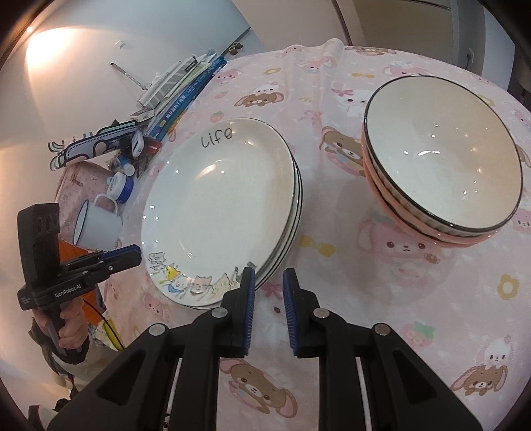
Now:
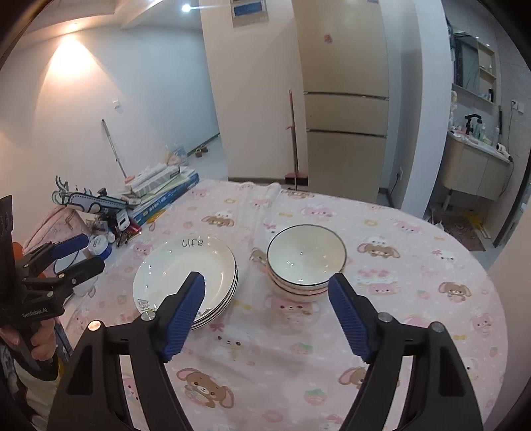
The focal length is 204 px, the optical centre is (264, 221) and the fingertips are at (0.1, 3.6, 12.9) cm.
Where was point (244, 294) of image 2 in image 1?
[318, 222]
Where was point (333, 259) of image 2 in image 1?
[493, 155]
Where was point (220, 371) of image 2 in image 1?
[278, 366]
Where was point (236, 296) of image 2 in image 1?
[303, 227]
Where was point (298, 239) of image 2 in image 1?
[414, 104]
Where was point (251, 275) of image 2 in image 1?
[327, 179]
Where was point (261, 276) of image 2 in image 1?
[347, 180]
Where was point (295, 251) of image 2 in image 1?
[411, 132]
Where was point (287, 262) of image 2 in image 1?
[404, 152]
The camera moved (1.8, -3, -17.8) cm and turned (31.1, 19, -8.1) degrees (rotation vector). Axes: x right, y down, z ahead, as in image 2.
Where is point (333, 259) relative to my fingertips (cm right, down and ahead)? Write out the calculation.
Same point in image 1: (493, 155)
Lens distortion: too large to triangulate
Estimated depth: about 29.0 cm
Right of the camera: about 10.3 cm
Down from the camera: about 5.7 cm
From the fingertips = (right, down, depth) - fingertips = (10.3, 5.7, 29.0) - (0.1, 3.6, 12.9) = (10.2, 2.1, 16.1) cm
Is that point where the fingertips would close? no
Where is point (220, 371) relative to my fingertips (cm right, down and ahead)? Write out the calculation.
Same point in image 1: (278, 366)
Lens distortion: large, but it has little effect on this depth
Corrected for the turn = (278, 366) rotated by (-31.1, -19, 8.1) degrees = (121, 722)
Disparity in y = 722 - 371 = 351 px
Pixels from centre = 722 - 221 = 501 px
Depth = (focal length * move down - pixels from centre * move ahead) / disparity = (204 * (-3) - 501 * (-17.8)) / 351 = (-612 - (-8917.8)) / 351 = 8305.8 / 351 = 23.7 cm
Right of the camera: about -6.5 cm
Down from the camera: about 22.3 cm
From the fingertips = (right, down, depth) - fingertips = (-6.5, 22.3, 23.7) - (0.1, 3.6, 12.9) = (-6.6, 18.7, 10.8) cm
Is that point where the fingertips would close? no
